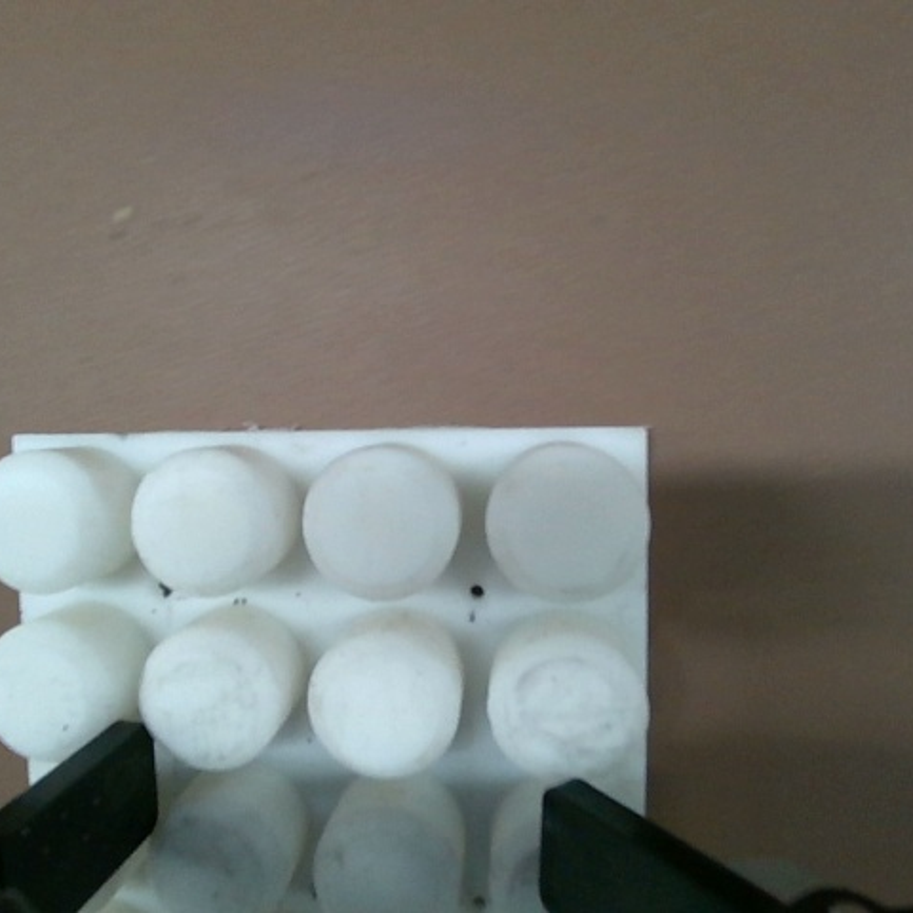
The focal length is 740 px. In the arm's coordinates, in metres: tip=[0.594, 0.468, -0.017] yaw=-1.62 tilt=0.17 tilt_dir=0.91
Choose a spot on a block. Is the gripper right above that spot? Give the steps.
Block: at (377, 628)
Spot straight below the gripper: (369, 727)
Gap right in the image ≈ 0.008 m
Gap up in the image ≈ 0.031 m
Image right, in the arm's axes = (cos(yaw), sin(yaw)) = (cos(-1.62), sin(-1.62)) = (-0.049, -0.999)
Image up, in the arm's axes = (-sin(yaw), cos(yaw)) = (0.999, -0.049)
Move = gap right × image right + gap up × image up = 0.008 × (-0.049, -0.999) + 0.031 × (0.999, -0.049) = (0.031, -0.010) m
Target = tip + move = (0.594, 0.468) + (0.031, -0.010) = (0.625, 0.458) m
Distance to move = √(0.031² + (-0.010)²) = 0.033 m
Lined up (within 0.02 m)? 0.033 ≥ 0.02, so no
